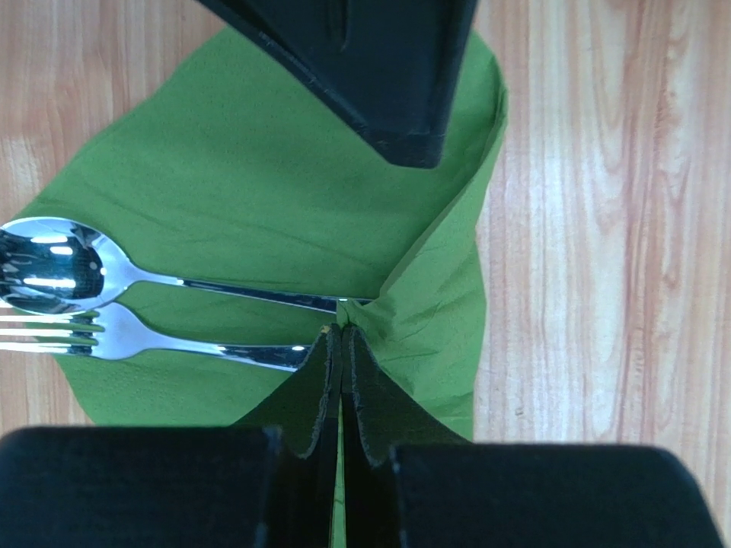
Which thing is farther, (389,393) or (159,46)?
(159,46)

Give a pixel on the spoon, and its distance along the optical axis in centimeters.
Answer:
[51,265], 16.8 centimeters

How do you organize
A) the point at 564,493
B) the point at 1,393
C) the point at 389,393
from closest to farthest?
the point at 564,493, the point at 389,393, the point at 1,393

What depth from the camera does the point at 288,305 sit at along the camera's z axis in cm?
18.0

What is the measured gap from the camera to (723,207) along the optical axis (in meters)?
0.17

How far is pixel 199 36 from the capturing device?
0.581 ft

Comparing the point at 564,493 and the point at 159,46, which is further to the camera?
the point at 159,46

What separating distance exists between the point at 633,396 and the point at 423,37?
0.496ft

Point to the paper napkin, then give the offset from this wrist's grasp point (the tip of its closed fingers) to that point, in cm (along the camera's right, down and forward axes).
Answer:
(251,205), offset (-3.5, -4.5, 3.0)

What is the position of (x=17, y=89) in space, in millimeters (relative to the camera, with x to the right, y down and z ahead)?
(-133, -71, 182)

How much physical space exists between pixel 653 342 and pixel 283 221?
0.455 feet

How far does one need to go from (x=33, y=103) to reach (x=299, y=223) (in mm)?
113

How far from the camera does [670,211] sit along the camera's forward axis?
0.17 meters

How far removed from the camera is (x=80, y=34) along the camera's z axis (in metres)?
0.18

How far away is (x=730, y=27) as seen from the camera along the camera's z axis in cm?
16.8

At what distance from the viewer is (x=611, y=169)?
0.17m

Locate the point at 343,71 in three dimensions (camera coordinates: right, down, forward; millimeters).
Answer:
(-4, -40, 97)

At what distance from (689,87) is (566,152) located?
0.04 metres

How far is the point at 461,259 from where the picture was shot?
0.17 meters
